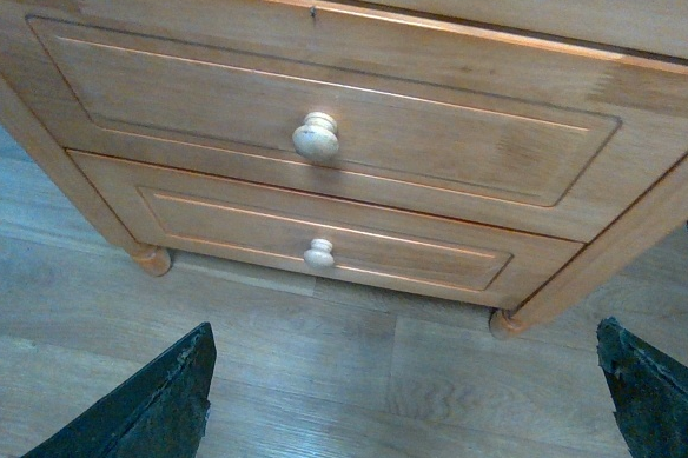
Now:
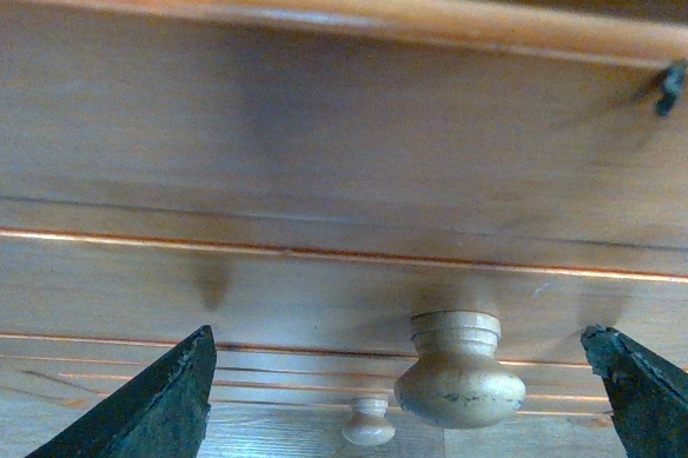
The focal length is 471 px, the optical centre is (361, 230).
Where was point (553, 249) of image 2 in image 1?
[322, 69]
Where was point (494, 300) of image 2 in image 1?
[321, 102]
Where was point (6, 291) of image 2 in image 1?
[159, 89]
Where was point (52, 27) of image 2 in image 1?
out of view
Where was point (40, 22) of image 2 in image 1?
out of view
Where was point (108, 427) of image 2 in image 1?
on the gripper
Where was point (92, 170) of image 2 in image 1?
[197, 33]
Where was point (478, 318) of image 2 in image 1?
[318, 112]
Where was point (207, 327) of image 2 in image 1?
on the gripper
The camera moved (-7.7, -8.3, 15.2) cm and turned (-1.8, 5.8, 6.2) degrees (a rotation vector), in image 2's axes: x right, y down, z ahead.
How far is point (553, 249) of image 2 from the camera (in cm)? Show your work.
Match in image 1: (322, 69)
Lens distortion: small
Without the rotation = (322, 69) rotated by (1.8, -5.8, -6.2) degrees = (254, 58)
Shift in x = 254 - 553 = -299 px
Pixels from centre = 254 - 361 = -107 px
Depth = (focal length * move right - pixels from centre * move ahead) / shift = (471 * (-7.7) - (-107) * 15.2) / (-299) = (-3626.7 - (-1626.4)) / (-299) = -2000.3 / (-299) = 6.7 cm
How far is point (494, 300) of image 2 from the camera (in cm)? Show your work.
Match in image 1: (321, 102)
Lens distortion: small
Without the rotation = (321, 102) rotated by (1.8, -5.8, -6.2) degrees = (257, 92)
Shift in x = 257 - 494 = -237 px
Pixels from centre = 257 - 361 = -104 px
Depth = (focal length * move right - pixels from centre * move ahead) / shift = (471 * (-7.7) - (-104) * 15.2) / (-237) = (-3626.7 - (-1580.8)) / (-237) = -2045.9 / (-237) = 8.6 cm
